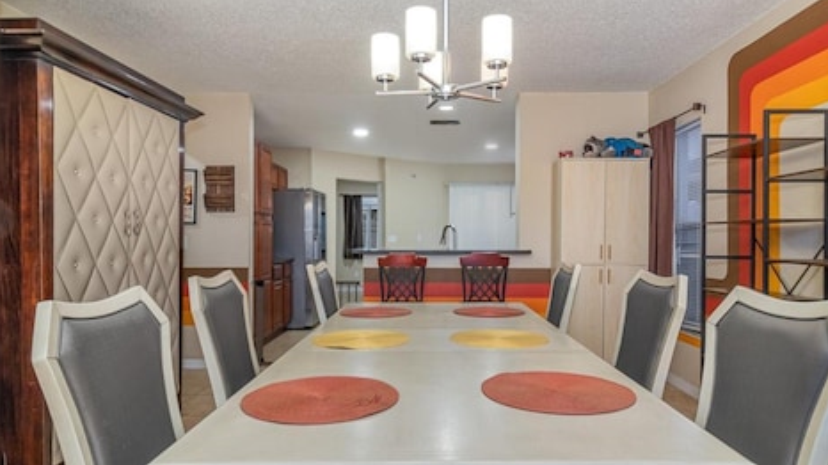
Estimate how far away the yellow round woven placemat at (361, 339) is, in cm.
197.1
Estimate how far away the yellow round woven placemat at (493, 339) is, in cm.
198.9
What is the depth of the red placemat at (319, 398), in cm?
122.7
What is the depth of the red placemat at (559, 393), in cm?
127.8
